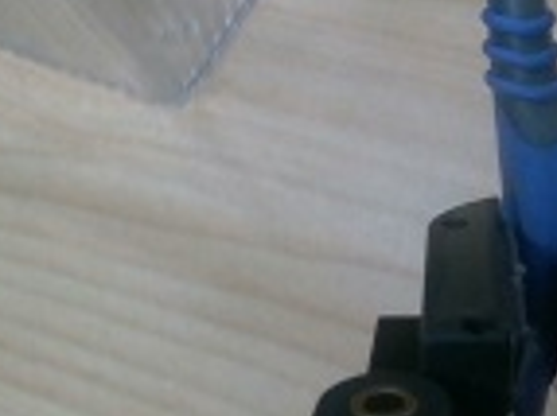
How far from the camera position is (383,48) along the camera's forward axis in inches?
8.30

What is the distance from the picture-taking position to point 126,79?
21.5cm

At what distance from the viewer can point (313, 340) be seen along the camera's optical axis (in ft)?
0.601

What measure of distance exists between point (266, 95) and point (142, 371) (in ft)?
0.237

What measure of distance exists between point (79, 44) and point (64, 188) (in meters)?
0.035

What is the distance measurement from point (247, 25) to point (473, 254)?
149mm

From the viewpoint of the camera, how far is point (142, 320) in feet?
0.648

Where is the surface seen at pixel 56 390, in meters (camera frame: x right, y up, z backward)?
(-0.047, -0.040, -0.196)

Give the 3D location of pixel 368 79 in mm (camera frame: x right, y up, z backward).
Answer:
(23, 31, -208)

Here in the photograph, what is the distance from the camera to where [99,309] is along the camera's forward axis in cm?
20.2

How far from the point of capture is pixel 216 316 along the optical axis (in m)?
0.192

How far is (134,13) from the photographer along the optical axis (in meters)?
0.195

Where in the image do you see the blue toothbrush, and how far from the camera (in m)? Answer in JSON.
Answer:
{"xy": [519, 5], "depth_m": 0.085}

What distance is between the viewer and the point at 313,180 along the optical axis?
200mm

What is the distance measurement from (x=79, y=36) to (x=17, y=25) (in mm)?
24
